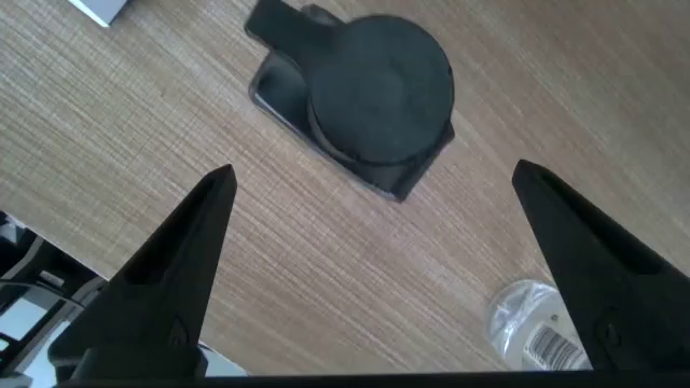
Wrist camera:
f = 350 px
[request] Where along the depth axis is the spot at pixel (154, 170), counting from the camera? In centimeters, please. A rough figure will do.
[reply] 21 cm.
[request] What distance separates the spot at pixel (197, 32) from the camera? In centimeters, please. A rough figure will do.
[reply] 21 cm.
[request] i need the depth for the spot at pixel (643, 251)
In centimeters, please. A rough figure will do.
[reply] 8 cm.
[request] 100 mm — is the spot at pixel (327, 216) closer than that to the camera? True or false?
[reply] False.
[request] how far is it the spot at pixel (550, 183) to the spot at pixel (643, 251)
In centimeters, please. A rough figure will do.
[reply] 3 cm.
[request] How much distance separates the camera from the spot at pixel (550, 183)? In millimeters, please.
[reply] 104 mm.
